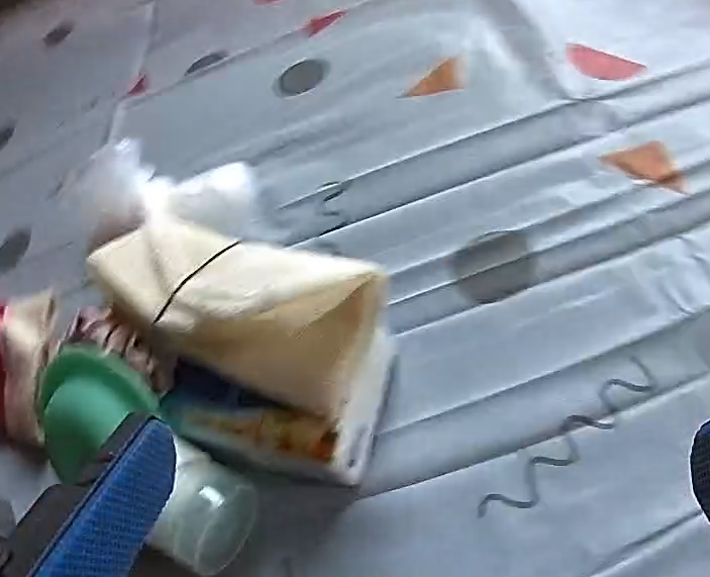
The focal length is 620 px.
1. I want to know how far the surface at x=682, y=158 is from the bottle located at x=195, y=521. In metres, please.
0.214
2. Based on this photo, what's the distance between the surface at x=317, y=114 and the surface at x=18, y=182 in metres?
0.226
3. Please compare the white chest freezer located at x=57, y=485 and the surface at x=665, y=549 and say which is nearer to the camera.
no white chest freezer in this image
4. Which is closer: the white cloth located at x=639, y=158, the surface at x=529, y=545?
surface at x=529, y=545
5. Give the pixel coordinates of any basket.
not found
